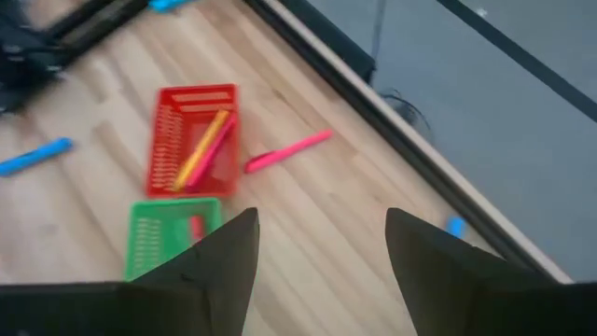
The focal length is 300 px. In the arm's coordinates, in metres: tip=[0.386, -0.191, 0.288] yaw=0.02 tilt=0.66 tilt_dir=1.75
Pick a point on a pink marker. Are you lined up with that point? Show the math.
Pink marker: at (274, 157)
Going straight down, the gripper lands at: (331, 250)
Offset right in the picture ≈ -0.075 m
Offset up in the picture ≈ 0.127 m
Picture right, in the arm's axes = (cos(yaw), sin(yaw)) = (cos(0.02), sin(0.02)) = (1.000, 0.020)
Picture up, in the arm's axes = (-sin(yaw), cos(yaw)) = (-0.020, 1.000)
Move = offset right × picture right + offset up × picture up = -0.075 × (1.000, 0.020) + 0.127 × (-0.020, 1.000) = (-0.078, 0.126) m
New position = tip + move = (0.386, -0.191) + (-0.078, 0.126) = (0.308, -0.065) m
Length of the move = √((-0.078)² + 0.126²) = 0.148 m
Lined up (within 0.02 m)? 0.148 ≥ 0.02, so no
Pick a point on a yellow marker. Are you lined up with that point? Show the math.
Yellow marker: at (216, 124)
Going straight down, the gripper lands at: (331, 250)
Offset right in the picture ≈ -0.161 m
Offset up in the picture ≈ 0.176 m
Picture right, in the arm's axes = (cos(yaw), sin(yaw)) = (cos(0.02), sin(0.02)) = (1.000, 0.020)
Picture up, in the arm's axes = (-sin(yaw), cos(yaw)) = (-0.020, 1.000)
Move = offset right × picture right + offset up × picture up = -0.161 × (1.000, 0.020) + 0.176 × (-0.020, 1.000) = (-0.165, 0.173) m
New position = tip + move = (0.386, -0.191) + (-0.165, 0.173) = (0.221, -0.018) m
Length of the move = √((-0.165)² + 0.173²) = 0.239 m
Lined up (within 0.02 m)? 0.239 ≥ 0.02, so no
